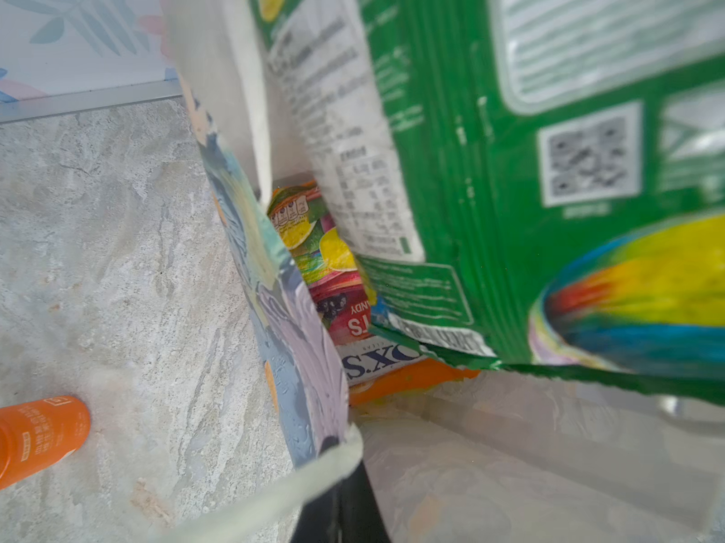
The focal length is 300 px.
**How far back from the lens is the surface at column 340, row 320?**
19.1 centimetres

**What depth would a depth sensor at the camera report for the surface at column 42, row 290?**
28.1 centimetres

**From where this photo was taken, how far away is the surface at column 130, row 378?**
28.4 centimetres

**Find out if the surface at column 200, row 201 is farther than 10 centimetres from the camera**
yes

